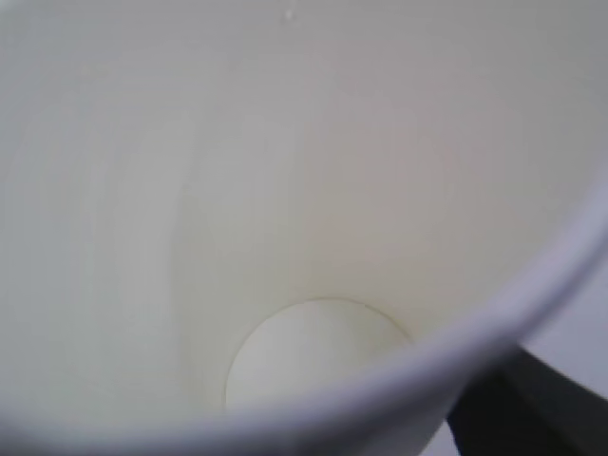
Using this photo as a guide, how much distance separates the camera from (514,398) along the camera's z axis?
2.92 inches

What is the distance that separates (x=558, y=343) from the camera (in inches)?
9.52

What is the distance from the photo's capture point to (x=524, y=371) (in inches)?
3.10

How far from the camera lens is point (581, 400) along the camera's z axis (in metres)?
0.069

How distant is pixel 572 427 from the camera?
0.207 feet

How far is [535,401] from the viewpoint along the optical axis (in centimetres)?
7.0

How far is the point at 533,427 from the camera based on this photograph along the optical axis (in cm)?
6.9

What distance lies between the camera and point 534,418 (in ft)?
0.224
